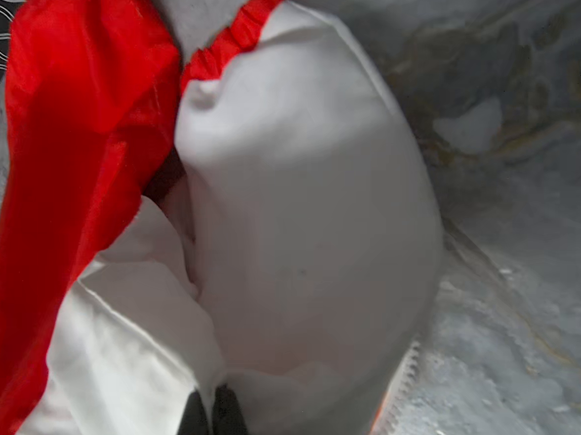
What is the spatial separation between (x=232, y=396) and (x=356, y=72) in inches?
4.83

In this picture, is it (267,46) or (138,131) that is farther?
(138,131)

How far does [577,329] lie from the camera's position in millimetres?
138

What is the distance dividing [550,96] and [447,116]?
2.9 centimetres

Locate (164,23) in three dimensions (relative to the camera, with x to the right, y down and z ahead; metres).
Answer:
(-0.093, -0.135, 0.232)

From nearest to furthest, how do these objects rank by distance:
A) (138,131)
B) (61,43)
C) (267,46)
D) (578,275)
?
(578,275)
(267,46)
(138,131)
(61,43)

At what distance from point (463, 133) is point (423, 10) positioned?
0.051 m

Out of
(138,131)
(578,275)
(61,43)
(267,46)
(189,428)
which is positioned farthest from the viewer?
(61,43)

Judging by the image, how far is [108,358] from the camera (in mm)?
91

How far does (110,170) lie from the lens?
0.168 meters

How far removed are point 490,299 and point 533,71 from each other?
0.254ft

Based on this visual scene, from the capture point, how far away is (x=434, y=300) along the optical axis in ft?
0.514

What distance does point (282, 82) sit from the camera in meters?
0.154

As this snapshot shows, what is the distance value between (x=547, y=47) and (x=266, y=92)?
0.098 metres

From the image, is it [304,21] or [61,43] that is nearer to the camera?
[304,21]

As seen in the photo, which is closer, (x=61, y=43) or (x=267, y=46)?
(x=267, y=46)

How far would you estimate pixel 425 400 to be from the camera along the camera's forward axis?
161 mm

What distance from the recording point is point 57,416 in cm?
11.4

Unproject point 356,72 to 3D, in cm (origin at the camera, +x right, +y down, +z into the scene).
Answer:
(2.5, -5.5, 14.5)

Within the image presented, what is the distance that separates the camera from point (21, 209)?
0.179 metres

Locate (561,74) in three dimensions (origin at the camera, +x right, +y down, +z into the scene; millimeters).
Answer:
(87, -45, 136)

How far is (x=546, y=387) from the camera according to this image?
14.2 centimetres
